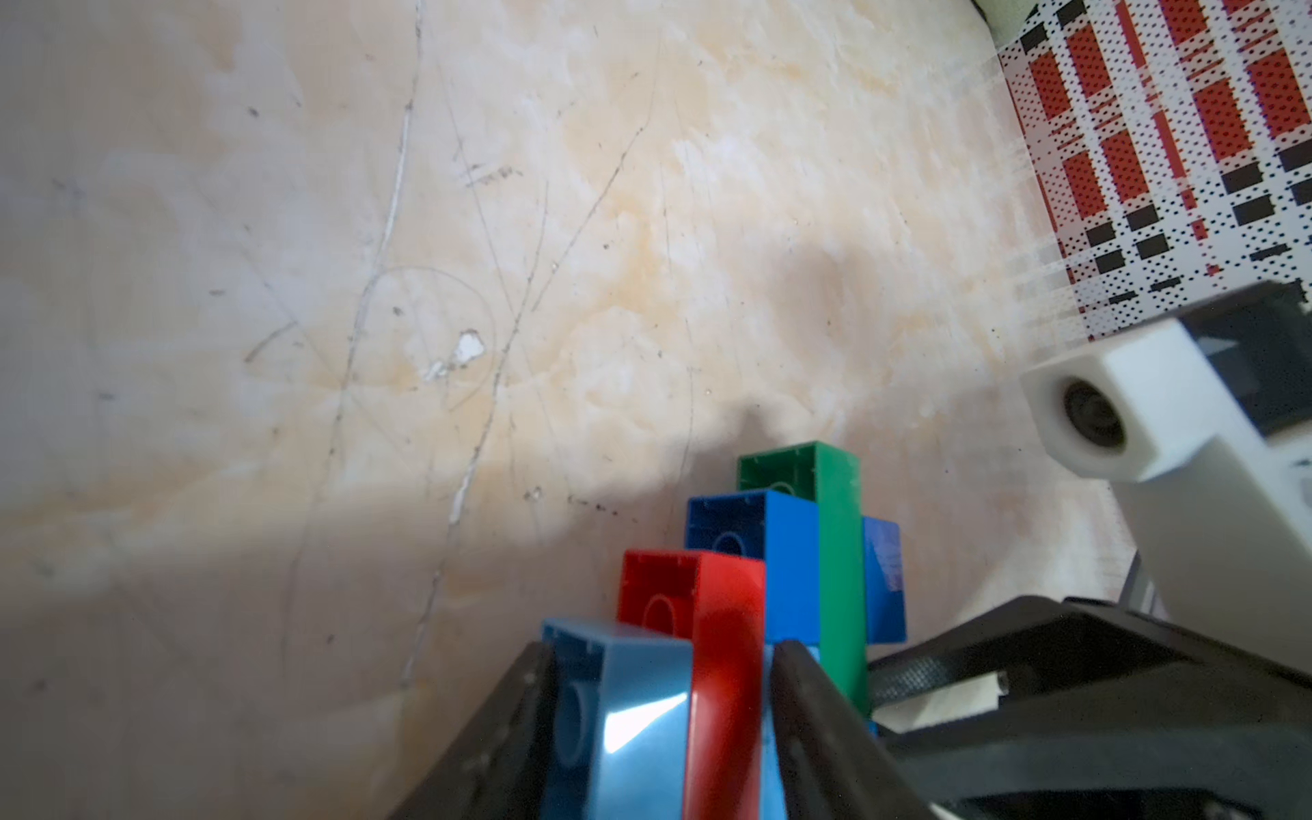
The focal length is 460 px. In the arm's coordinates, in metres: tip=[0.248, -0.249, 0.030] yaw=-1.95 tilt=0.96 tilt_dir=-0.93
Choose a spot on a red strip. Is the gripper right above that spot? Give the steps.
Red strip: pixel (716, 640)
Spot straight below the gripper: (663, 666)
Offset right in the image ≈ 0.004 m
Offset up in the image ≈ 0.006 m
Image right, in the arm's axes = (cos(yaw), sin(yaw)) = (cos(-1.95), sin(-1.95)) = (-0.370, -0.929)
Image up, in the arm's axes = (-sin(yaw), cos(yaw)) = (0.929, -0.370)
Move = offset right × image right + offset up × image up = 0.004 × (-0.370, -0.929) + 0.006 × (0.929, -0.370) = (0.004, -0.006) m
Target = tip + move = (0.248, -0.249) + (0.004, -0.006) = (0.252, -0.255) m
Distance to move = √(0.004² + (-0.006)²) = 0.007 m
Lined up (within 0.02 m)? 0.007 < 0.02, so yes
